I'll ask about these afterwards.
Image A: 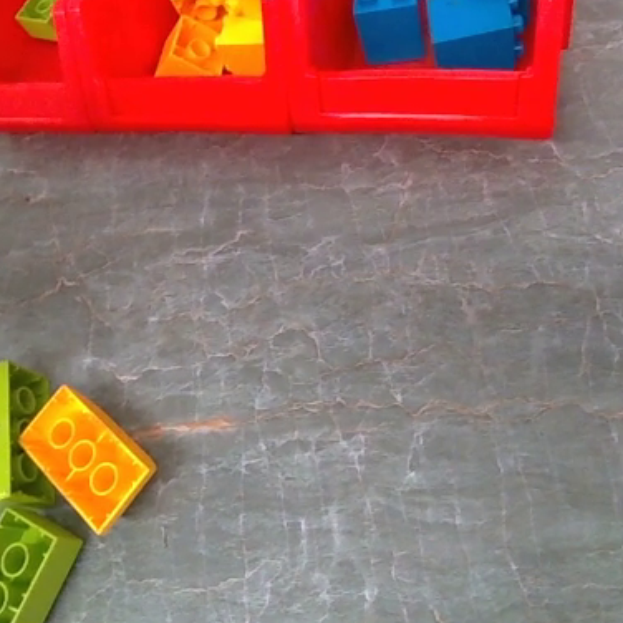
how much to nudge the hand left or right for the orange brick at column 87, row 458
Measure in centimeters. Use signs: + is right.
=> -9.6
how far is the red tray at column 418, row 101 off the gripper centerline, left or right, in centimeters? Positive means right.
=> 4.9
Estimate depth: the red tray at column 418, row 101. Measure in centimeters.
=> 28.9
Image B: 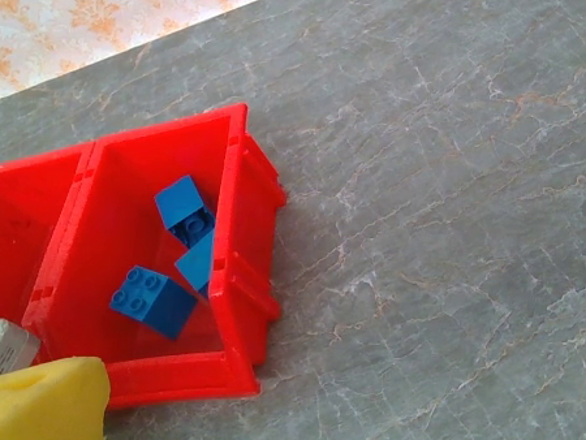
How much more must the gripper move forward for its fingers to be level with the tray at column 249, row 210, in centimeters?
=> 22.9
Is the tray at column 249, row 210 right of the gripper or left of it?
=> left
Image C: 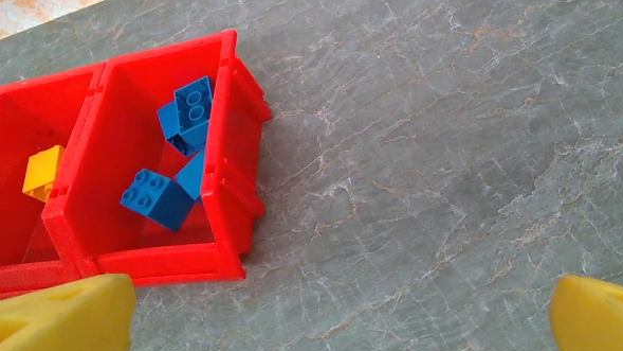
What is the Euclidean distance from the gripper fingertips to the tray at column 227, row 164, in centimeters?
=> 18.8
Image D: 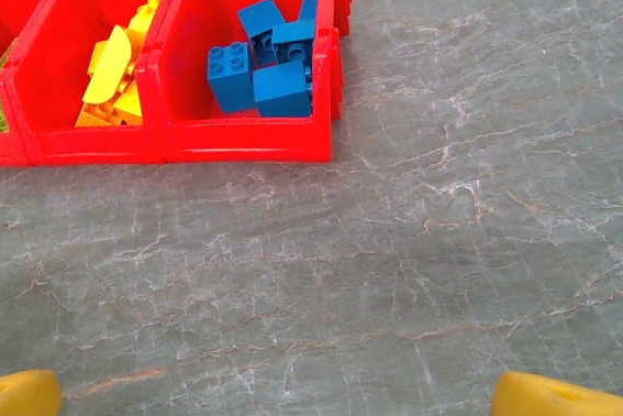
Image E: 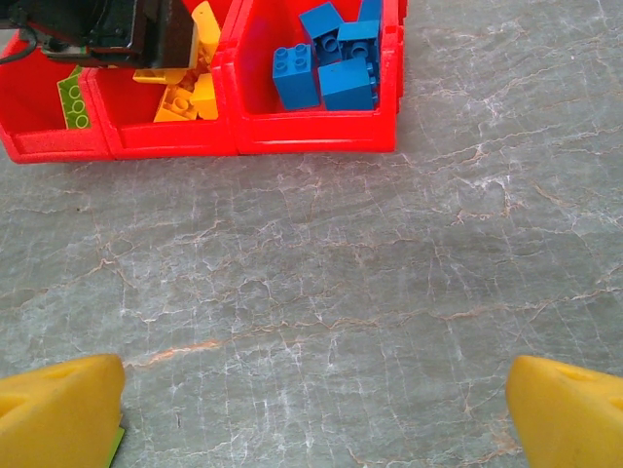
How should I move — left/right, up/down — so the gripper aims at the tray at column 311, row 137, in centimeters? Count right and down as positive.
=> -0.3, -1.3
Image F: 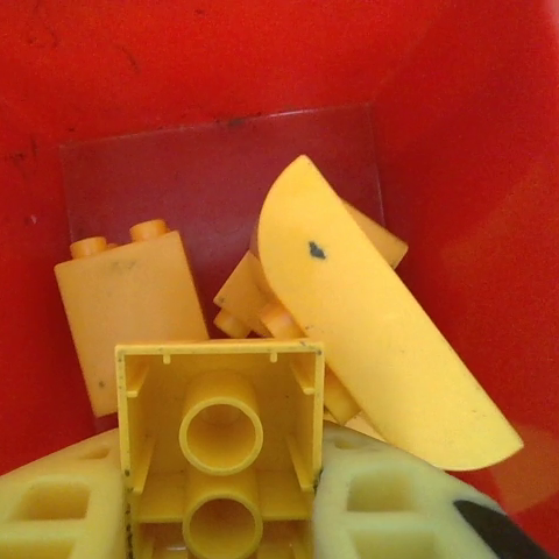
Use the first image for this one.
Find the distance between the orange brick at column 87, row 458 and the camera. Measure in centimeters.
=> 27.8
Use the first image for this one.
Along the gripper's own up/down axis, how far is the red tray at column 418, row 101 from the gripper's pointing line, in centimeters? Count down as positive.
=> -0.3
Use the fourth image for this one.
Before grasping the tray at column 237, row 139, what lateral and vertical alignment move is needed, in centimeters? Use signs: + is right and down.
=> -2.6, -0.2
